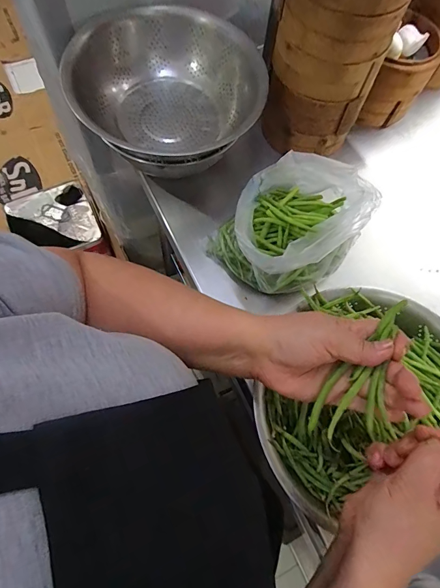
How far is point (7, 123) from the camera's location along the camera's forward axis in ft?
5.427

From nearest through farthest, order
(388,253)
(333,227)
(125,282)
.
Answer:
(125,282)
(333,227)
(388,253)

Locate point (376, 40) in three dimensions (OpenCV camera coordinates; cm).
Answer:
(18.4, -29.8, 43.1)

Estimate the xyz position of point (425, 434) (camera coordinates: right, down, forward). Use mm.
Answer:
(163, 111, 291)

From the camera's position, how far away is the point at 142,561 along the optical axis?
13.67 inches

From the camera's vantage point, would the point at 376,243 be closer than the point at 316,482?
No

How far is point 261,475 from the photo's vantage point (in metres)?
0.377

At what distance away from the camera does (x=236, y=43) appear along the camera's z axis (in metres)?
0.490

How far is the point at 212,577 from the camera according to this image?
0.339 metres

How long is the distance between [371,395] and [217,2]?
620 mm

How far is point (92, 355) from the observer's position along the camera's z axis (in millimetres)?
216

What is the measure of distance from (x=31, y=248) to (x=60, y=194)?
37.84 inches

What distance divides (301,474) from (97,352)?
0.265 metres

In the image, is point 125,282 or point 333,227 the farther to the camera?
point 333,227

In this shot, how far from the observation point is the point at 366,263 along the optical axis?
53.9cm

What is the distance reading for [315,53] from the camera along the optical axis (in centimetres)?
45.0

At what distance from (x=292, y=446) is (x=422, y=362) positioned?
0.590 ft

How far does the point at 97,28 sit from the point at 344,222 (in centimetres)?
41.9

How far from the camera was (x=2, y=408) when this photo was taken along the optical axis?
0.161 metres

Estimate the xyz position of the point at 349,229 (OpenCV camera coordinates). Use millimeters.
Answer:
(147, -73, 415)

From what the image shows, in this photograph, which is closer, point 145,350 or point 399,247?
point 145,350

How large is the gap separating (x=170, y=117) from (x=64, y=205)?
2.239 ft

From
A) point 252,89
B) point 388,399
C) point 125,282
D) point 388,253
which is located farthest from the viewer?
point 388,253
